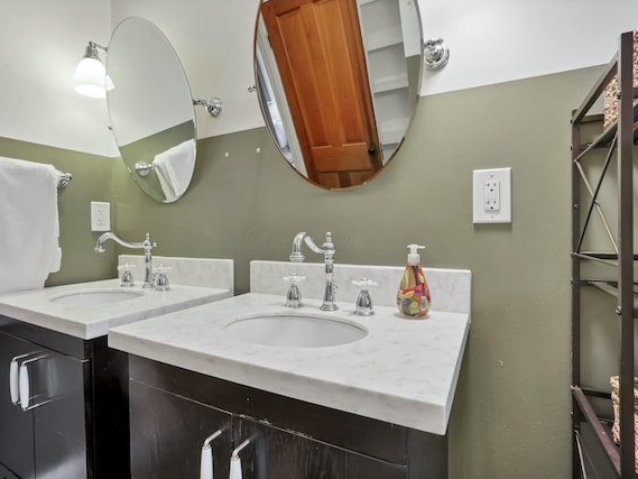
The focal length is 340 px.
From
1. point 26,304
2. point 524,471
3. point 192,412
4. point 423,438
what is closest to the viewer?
point 423,438

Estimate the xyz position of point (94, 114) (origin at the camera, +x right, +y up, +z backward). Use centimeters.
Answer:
(-97, 54, -146)

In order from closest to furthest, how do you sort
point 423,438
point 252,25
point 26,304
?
point 423,438 < point 26,304 < point 252,25

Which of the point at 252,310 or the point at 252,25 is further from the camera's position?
the point at 252,25

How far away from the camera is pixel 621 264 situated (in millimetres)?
486

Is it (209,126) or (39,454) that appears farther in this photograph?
(209,126)

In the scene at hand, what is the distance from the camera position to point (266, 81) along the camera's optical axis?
3.59ft

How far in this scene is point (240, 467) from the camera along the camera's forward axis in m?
0.54

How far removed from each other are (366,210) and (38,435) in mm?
1082

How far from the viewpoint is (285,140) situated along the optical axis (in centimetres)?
108

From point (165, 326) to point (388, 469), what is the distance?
0.52 metres

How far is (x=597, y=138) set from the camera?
66 centimetres

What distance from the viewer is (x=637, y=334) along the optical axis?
701 millimetres

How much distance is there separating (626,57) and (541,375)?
644mm

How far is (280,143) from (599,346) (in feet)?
3.18

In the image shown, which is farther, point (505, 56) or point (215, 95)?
point (215, 95)

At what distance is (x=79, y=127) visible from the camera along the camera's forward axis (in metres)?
1.40

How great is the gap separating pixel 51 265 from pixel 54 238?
0.10 metres

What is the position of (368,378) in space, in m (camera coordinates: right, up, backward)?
(0.07, -0.20, -0.48)

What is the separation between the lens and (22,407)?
2.91ft

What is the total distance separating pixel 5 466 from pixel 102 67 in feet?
4.79

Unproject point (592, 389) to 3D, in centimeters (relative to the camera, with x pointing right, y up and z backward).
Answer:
(59, -32, -73)

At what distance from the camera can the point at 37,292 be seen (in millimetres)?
1166
